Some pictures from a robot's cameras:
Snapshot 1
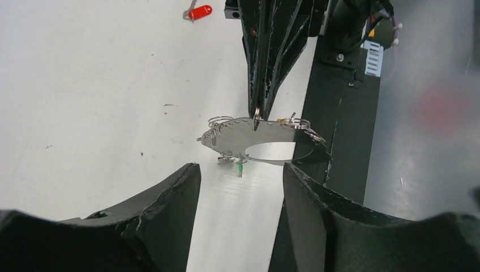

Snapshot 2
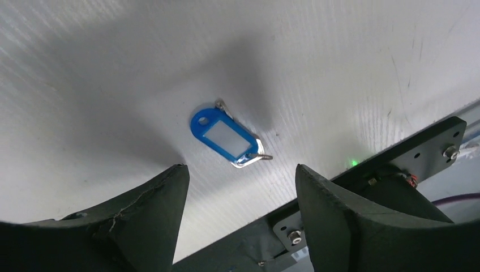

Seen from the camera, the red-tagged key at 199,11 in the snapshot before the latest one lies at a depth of 47.1 centimetres.
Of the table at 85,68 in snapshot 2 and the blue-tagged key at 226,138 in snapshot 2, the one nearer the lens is the table.
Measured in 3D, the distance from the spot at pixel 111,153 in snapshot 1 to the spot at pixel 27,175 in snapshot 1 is 14.3 centimetres.
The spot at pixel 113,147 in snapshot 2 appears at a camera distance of 12.8 centimetres.
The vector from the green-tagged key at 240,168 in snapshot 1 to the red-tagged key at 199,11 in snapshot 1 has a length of 31.1 centimetres.
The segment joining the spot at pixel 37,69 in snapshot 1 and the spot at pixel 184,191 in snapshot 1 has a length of 51.6 centimetres.
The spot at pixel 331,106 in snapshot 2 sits 16.2 centimetres from the camera.
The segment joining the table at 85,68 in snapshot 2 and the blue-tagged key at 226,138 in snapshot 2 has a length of 7.8 centimetres.
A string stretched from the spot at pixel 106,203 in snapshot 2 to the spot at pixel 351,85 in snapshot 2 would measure 14.8 centimetres.
